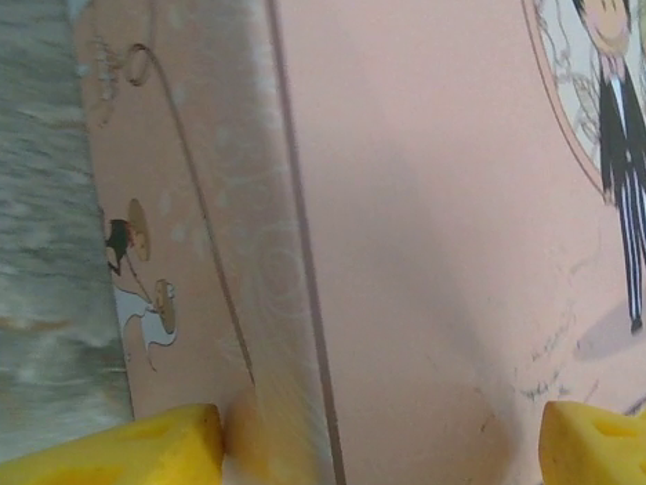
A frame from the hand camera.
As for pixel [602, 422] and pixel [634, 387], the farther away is pixel [634, 387].
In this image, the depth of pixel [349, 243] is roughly 76 mm.
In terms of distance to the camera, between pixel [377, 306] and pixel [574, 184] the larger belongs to pixel [574, 184].
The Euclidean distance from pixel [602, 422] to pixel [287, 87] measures 66 mm.
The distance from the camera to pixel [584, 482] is 72 mm.
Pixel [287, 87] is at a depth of 72 mm.
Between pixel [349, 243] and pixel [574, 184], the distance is 63 mm.
